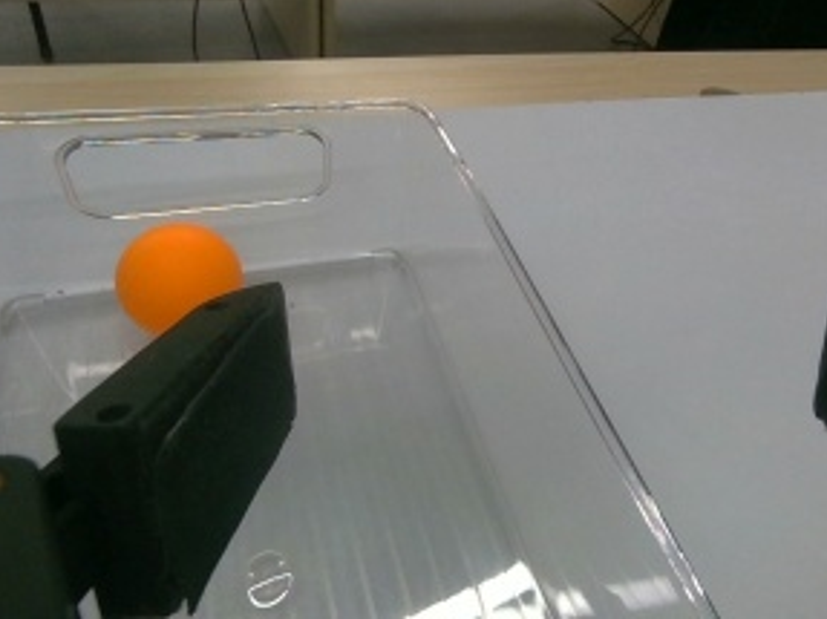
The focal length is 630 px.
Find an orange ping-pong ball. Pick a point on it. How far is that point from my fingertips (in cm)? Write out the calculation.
Where the fingertips would meet: pixel (546, 315), depth ~ 11.4 cm
Orange ping-pong ball: pixel (180, 266), depth ~ 21.5 cm
Forward = object depth - fingertip depth = 21.5 - 11.4 = 10.1 cm
Right of the fingertips ~ -11.8 cm
Down from the fingertips ~ -1.0 cm
Straight-line distance = sqrt(forward**2 + right**2 + down**2) = sqrt(10.1**2 + (-11.8)**2 + (-1.0)**2) = 15.6 cm
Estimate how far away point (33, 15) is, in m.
1.369
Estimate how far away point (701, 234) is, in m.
0.337
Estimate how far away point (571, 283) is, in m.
0.292
